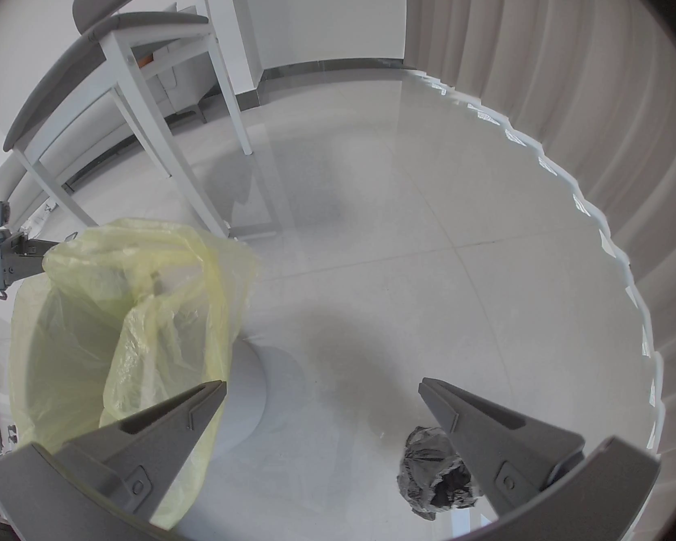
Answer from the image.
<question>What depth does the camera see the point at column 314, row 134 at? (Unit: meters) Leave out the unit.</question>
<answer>0.653</answer>
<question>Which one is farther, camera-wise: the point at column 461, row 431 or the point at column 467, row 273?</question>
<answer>point at column 467, row 273</answer>
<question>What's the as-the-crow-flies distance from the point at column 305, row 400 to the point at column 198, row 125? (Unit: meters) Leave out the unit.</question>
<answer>1.349</answer>
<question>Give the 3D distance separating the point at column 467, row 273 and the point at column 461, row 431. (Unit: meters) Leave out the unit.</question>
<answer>0.369</answer>
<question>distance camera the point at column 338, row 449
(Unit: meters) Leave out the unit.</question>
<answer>0.233</answer>
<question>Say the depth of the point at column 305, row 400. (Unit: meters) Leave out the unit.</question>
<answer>0.268</answer>
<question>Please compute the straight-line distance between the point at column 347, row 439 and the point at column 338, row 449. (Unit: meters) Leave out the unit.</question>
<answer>0.018</answer>
